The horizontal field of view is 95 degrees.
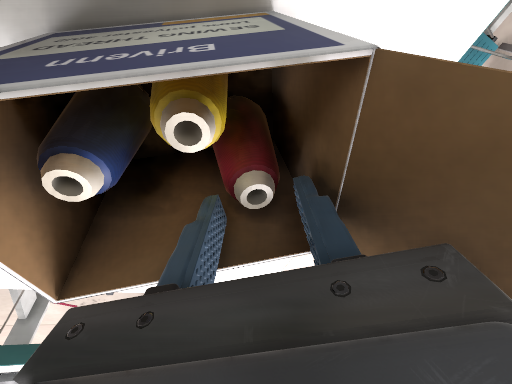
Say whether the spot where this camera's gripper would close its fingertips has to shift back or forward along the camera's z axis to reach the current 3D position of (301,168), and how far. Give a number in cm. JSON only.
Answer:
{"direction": "forward", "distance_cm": 2.3}

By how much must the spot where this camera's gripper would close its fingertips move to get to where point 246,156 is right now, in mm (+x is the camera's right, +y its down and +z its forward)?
(-8, -28, 1)

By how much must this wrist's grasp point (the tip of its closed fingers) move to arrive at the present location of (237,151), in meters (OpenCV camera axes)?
(-0.014, -0.032, 0.006)

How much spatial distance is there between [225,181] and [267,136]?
5.1 cm

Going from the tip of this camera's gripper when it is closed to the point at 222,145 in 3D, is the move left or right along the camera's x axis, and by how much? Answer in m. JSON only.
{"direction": "left", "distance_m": 0.027}

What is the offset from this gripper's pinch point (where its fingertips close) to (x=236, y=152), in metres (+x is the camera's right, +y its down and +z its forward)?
(-0.015, -0.031, 0.006)

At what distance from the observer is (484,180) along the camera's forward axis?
6.4 cm

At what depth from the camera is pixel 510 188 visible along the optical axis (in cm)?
6.0

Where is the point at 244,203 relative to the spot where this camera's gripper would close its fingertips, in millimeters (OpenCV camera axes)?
(-9, 3, 2)

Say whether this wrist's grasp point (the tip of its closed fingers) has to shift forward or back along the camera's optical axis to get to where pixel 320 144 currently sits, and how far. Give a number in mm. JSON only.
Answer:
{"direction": "back", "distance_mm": 20}

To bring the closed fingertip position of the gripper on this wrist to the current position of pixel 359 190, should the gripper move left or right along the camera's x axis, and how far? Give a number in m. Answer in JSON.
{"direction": "right", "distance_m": 0.046}

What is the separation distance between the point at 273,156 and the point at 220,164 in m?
0.039

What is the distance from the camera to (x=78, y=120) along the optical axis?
5.30 inches

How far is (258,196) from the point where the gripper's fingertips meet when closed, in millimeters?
12

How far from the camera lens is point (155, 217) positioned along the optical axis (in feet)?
0.598

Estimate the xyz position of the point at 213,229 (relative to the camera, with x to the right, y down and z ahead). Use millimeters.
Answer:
(-23, 20, 126)

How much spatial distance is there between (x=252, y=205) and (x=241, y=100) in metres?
0.103

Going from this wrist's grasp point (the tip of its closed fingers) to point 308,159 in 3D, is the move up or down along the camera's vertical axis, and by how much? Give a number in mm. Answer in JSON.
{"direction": "up", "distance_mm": 26}

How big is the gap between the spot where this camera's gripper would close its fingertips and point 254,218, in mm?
27

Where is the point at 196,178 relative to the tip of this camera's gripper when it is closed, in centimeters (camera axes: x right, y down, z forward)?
(-5.6, -1.7, 6.4)
